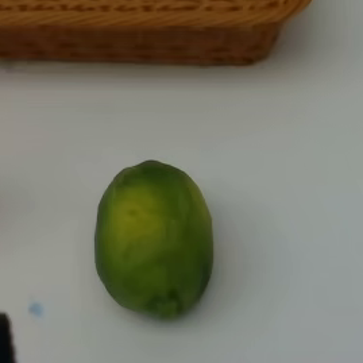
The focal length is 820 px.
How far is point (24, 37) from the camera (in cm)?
51.7
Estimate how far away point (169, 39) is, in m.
0.522
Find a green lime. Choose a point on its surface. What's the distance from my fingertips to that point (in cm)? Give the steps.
Where the fingertips would meet: at (306, 340), depth ≈ 12.0 cm
Green lime: at (154, 238), depth ≈ 38.4 cm
Forward = object depth − fingertip depth = 38.4 − 12.0 = 26.4 cm
Right of the fingertips ≈ -6.6 cm
Down from the fingertips ≈ 1.8 cm
Distance = √(forward² + right² + down²) = √(26.4² + (-6.6)² + 1.8²) = 27.3 cm
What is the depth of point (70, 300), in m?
0.430
